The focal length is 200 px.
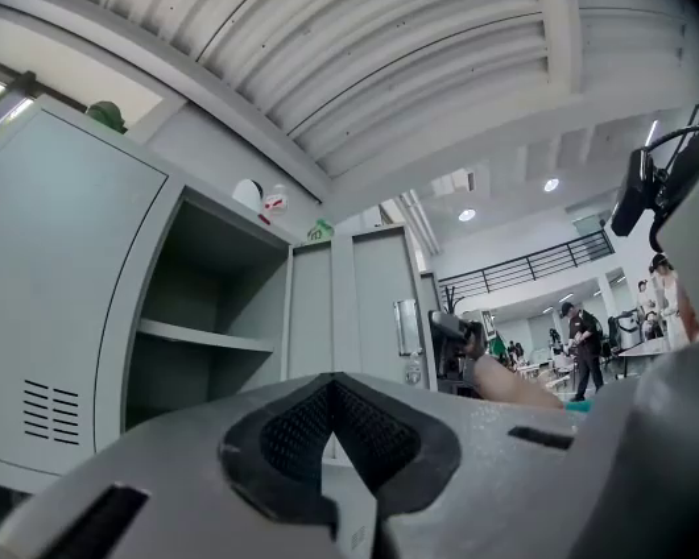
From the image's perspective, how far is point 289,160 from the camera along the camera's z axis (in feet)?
3.600

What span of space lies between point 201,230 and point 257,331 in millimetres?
262

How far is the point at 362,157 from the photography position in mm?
1329

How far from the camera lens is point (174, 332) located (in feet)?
0.740

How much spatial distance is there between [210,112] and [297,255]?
1.046m

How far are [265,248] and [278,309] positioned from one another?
14.1 centimetres

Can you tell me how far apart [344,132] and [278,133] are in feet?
1.418

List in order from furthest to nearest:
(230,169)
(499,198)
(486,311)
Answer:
(499,198) → (230,169) → (486,311)

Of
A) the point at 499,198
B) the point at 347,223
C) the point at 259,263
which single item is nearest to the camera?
the point at 259,263

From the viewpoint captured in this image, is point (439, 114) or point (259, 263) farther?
point (439, 114)

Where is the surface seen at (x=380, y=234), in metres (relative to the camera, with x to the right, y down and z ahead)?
(0.064, -0.092, 0.400)

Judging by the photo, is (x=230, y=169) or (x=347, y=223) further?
(x=347, y=223)

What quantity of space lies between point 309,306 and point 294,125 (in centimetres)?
126.4

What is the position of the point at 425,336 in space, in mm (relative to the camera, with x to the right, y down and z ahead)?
(121, 90, 304)

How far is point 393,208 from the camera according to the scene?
180.52 inches

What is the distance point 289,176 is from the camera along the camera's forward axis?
4.066 feet

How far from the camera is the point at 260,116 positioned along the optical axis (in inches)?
35.94

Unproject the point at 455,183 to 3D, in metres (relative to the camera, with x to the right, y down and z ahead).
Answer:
(2.674, -2.342, 4.436)

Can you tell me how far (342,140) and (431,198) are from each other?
4.405 metres

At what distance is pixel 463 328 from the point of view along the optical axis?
32.9 centimetres

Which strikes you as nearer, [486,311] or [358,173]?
[486,311]

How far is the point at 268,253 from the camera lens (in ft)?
1.459

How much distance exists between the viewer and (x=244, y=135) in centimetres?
88.0
